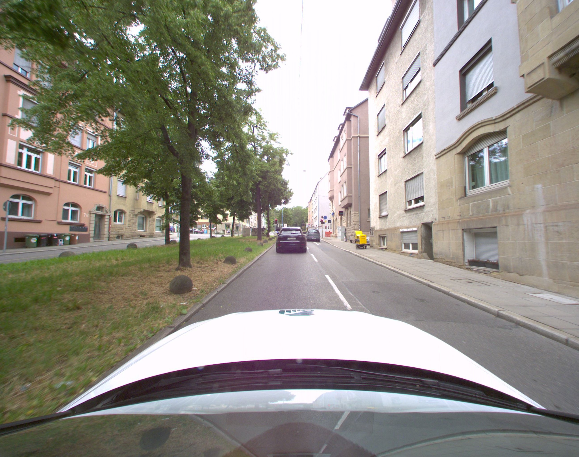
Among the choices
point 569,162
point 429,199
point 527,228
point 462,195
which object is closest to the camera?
point 569,162

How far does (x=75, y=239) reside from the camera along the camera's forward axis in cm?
1761

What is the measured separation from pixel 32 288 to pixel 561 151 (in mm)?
11955

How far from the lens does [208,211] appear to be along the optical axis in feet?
69.7

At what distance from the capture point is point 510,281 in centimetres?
633

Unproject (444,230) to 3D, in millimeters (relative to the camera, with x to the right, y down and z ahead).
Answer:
(6414, 153, 9189)

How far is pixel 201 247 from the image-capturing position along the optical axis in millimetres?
12688

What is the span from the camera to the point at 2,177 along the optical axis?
1358 centimetres

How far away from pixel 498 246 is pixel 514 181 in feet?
6.44

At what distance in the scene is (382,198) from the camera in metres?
16.2

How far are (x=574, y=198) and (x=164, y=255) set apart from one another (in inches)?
506

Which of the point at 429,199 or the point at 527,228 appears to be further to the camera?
the point at 429,199

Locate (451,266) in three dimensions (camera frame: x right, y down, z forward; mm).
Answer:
(6193, 1529, 8490)

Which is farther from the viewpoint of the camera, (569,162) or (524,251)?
(524,251)

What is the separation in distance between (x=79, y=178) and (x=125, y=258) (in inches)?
652

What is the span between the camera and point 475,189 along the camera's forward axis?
811 centimetres

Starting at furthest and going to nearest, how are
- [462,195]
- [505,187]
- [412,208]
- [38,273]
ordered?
[412,208] → [462,195] → [505,187] → [38,273]

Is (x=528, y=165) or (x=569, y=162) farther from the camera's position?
(x=528, y=165)

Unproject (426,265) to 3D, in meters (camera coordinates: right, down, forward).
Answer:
(5.51, 1.56, 8.96)

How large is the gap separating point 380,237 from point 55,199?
991 inches

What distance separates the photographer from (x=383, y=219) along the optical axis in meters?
15.8

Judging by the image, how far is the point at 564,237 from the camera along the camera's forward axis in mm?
5142

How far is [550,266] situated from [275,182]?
18.9 meters
